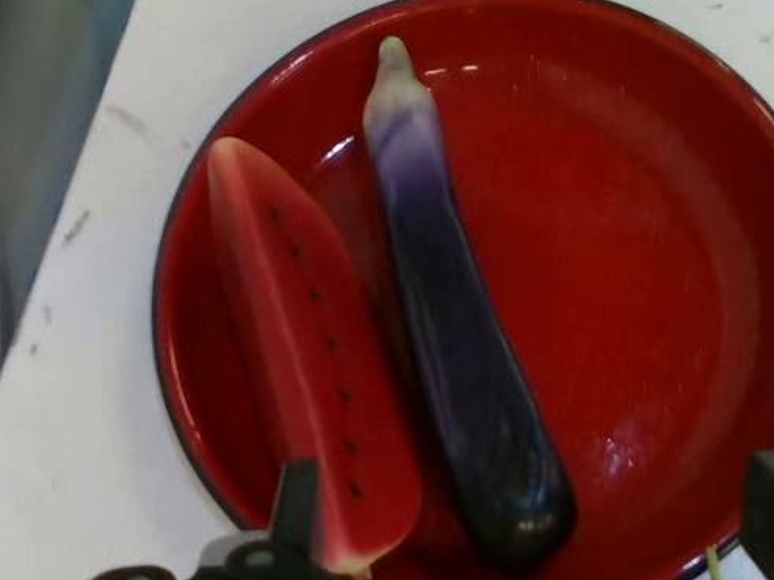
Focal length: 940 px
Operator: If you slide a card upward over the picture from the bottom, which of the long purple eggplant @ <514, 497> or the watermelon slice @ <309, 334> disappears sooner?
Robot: the long purple eggplant
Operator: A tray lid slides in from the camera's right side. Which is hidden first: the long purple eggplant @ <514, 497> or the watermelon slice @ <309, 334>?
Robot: the long purple eggplant
